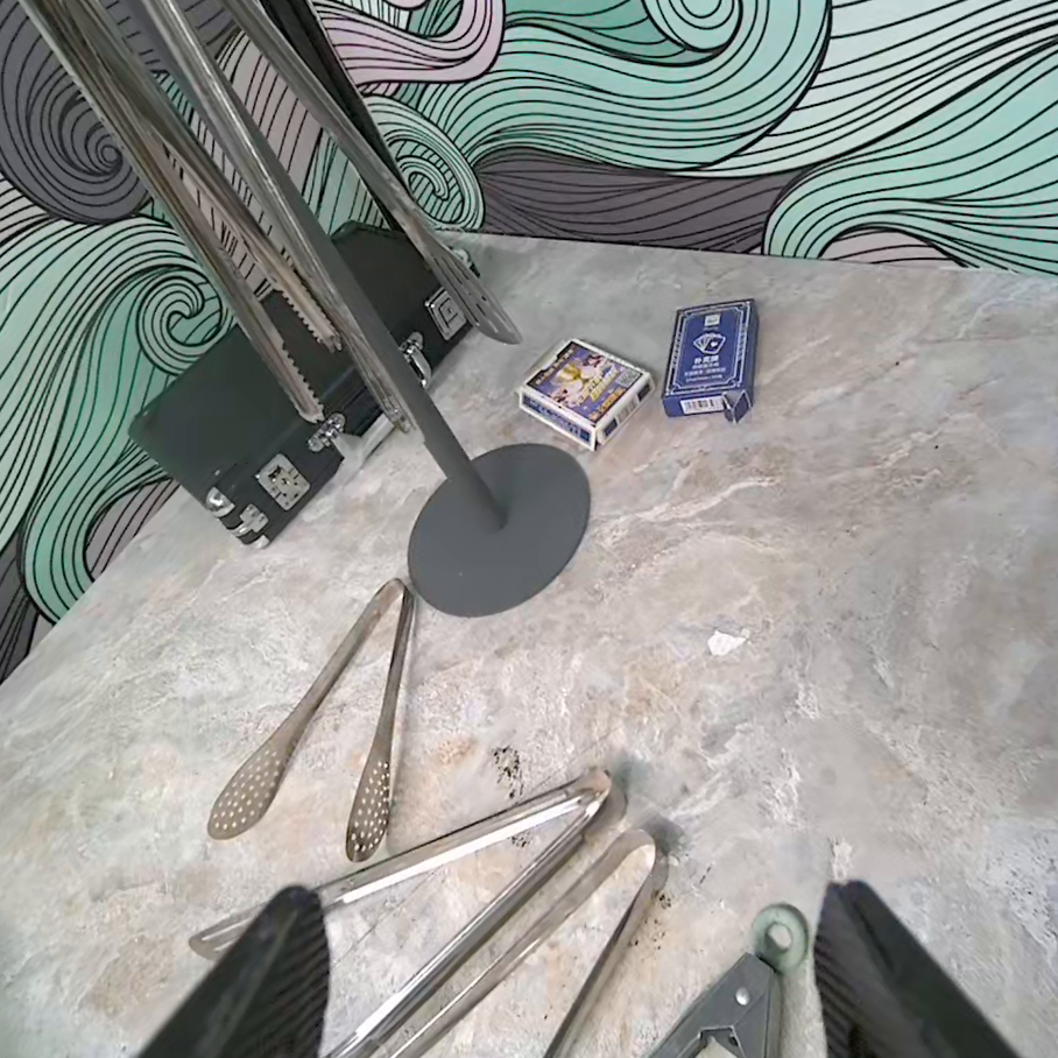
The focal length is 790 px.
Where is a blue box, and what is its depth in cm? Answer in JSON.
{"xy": [716, 333], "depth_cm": 59.3}
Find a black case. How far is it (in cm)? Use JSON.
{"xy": [219, 425], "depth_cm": 68.1}
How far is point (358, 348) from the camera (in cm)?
45.0
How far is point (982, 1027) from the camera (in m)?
0.072
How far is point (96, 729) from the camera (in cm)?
60.5
